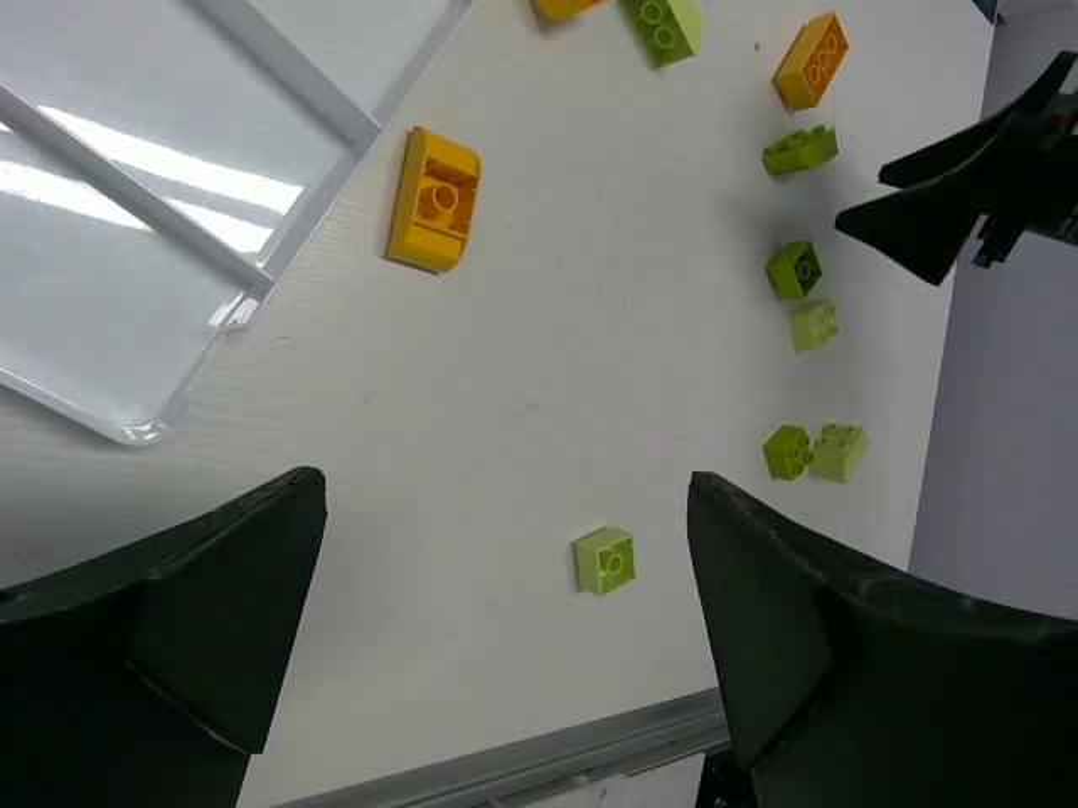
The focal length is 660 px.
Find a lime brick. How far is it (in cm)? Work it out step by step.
Position in the image: (607, 561)
Opposite edges: (600, 528), (609, 592)
Span in the image = √((609 - 600)² + (592 - 528)²) = 65 px
True span ≈ 3.9 cm
Depth = focal length · true span / span in the image = 660 · 3.9 / 65 = 39.6 cm
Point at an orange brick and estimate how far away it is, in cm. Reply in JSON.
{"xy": [435, 197], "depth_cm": 32.1}
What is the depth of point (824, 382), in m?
0.57
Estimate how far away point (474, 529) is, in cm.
36.9
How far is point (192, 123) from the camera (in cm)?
26.1
